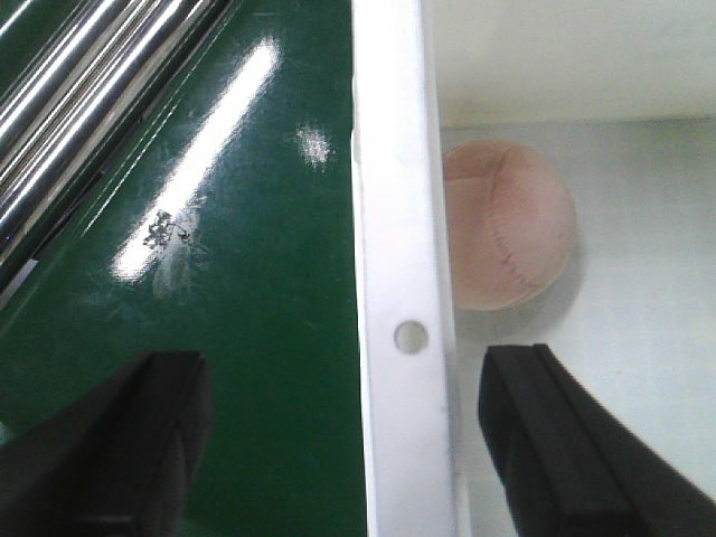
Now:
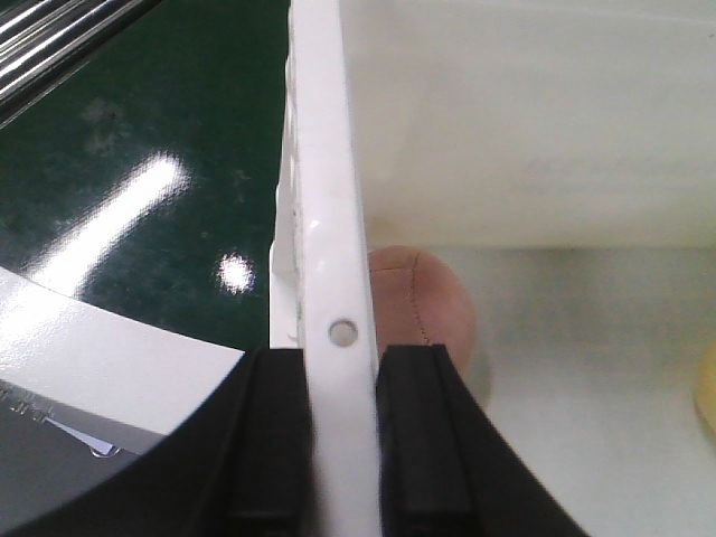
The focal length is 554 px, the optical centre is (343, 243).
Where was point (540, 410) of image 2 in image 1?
[649, 319]
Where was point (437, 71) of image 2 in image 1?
out of view
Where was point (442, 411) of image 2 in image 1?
on the gripper
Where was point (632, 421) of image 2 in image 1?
out of view
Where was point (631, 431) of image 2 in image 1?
out of view
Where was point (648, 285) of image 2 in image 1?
out of view
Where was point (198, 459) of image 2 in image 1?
on the gripper
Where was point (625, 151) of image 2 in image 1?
out of view
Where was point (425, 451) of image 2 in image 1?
on the gripper
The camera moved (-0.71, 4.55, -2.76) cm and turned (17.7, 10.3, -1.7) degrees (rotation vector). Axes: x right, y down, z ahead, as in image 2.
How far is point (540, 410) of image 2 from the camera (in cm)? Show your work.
Same point in image 1: (649, 319)
Lens distortion: small
Without the rotation = (649, 319) rotated by (-17.7, -10.3, 1.7) degrees = (546, 501)
Disparity in y = 501 − 410 = 91 px
Pixels from centre = 501 − 243 = 258 px
Depth = (focal length × move down − pixels from centre × move ahead) ÷ disparity = (554 × 4.55 − 258 × (-2.76)) ÷ 91 = (2520.7 − (-712.08)) ÷ 91 = 3232.78 ÷ 91 = 35.5 cm
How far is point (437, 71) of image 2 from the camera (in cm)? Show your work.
Same point in image 1: out of view, so can't triangulate
Depth by eye ≈ 22.6 cm
